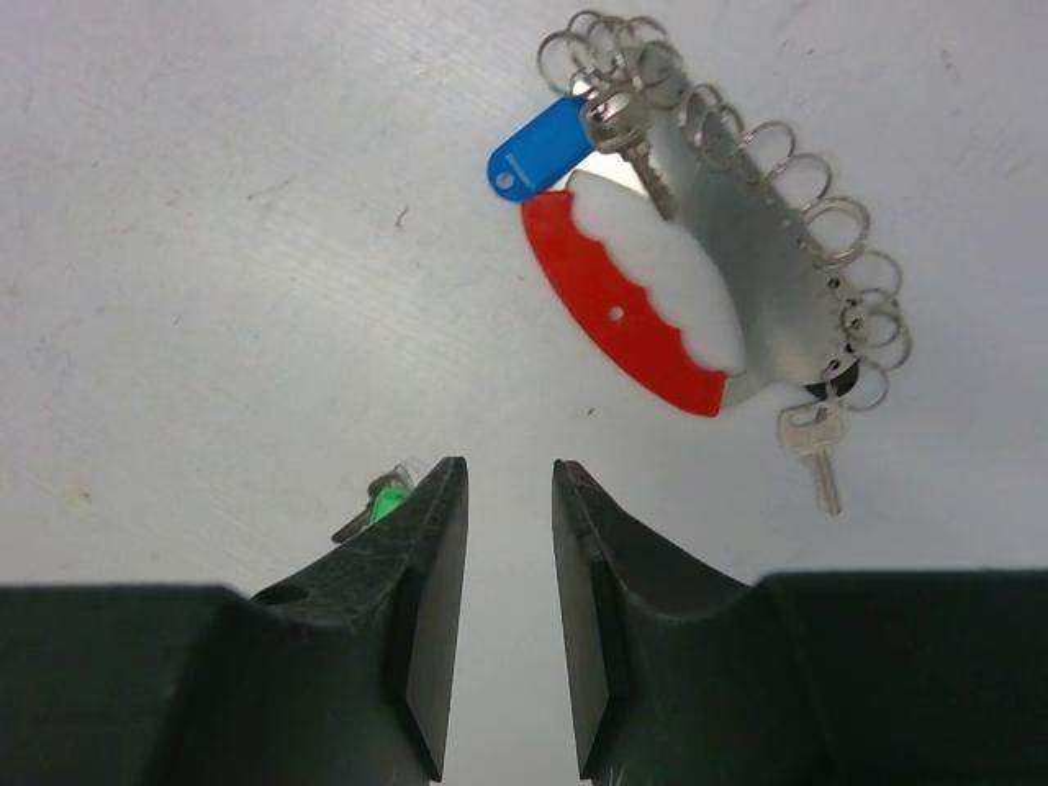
Q: Actual length of the blue-headed key at (541, 148), please. Use centimeters.
A: About 4.1 cm, I think.
Q: Hey, how wide's the blue-headed key at (541, 148), in centimeters?
A: Around 2.3 cm, I'd say.
Q: Checking: how far is the bare silver key at (814, 454) from the blue-headed key at (541, 148), in centimeters?
A: Best guess: 16.8 cm.
